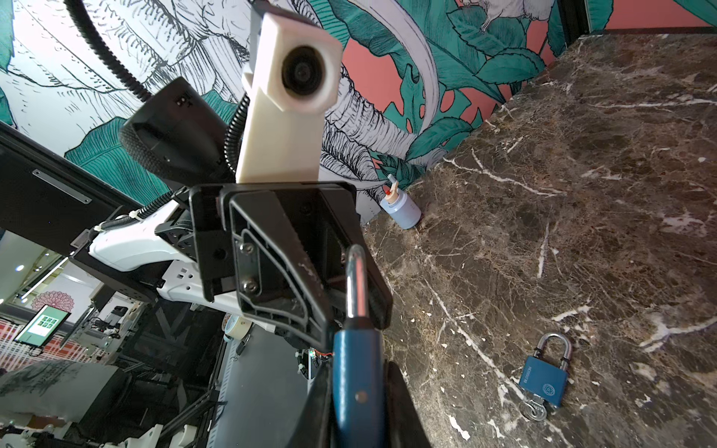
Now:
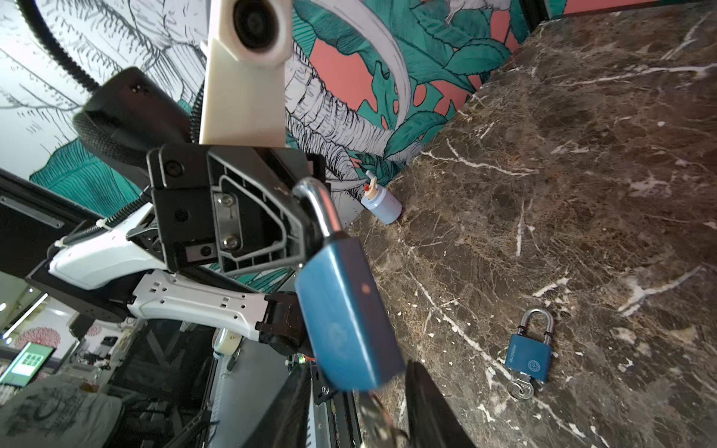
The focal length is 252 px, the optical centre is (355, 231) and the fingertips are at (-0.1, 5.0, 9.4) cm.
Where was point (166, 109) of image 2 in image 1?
[204, 119]
